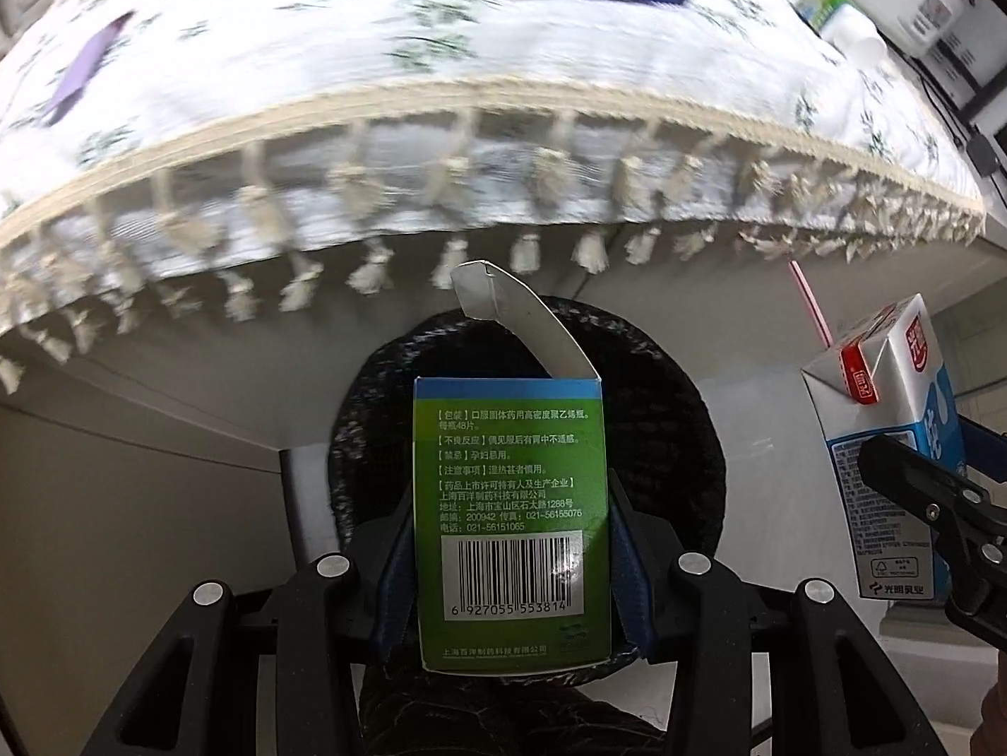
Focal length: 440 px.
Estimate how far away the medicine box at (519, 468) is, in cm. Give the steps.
Actual span ≈ 4.5 cm
Opposite edges: (413, 471), (606, 467)
Apparent span = √((606 − 413)² + (471 − 467)²) = 193 px
Depth = focal length × actual span / apparent span = 440 × 4.5 / 193 = 10.3 cm
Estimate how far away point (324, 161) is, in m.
0.104
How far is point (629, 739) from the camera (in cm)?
29.4
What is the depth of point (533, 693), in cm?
47.8
